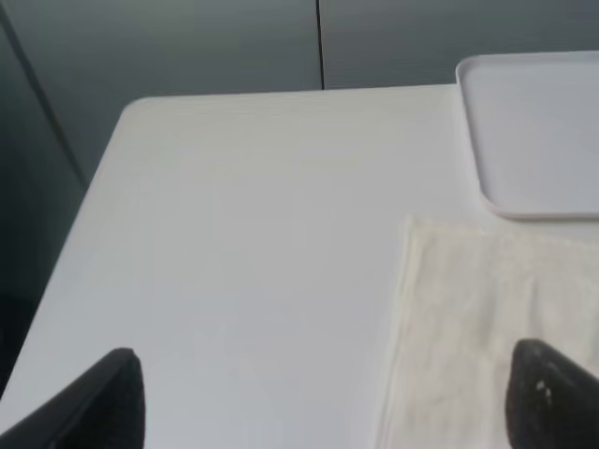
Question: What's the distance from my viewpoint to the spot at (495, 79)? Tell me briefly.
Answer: I'd say 68.0 cm.

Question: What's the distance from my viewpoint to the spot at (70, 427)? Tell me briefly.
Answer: I'd say 8.9 cm.

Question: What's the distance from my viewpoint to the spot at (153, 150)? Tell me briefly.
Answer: I'd say 65.2 cm.

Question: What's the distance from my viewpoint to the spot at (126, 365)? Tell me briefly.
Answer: I'd say 11.1 cm.

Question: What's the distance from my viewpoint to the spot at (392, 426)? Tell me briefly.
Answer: I'd say 41.5 cm.

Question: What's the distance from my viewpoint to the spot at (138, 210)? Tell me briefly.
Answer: I'd say 58.7 cm.

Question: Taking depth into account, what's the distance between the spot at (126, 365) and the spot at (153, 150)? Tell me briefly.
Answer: Estimated: 57.0 cm.

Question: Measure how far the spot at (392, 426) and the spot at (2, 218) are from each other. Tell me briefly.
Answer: approx 88.8 cm

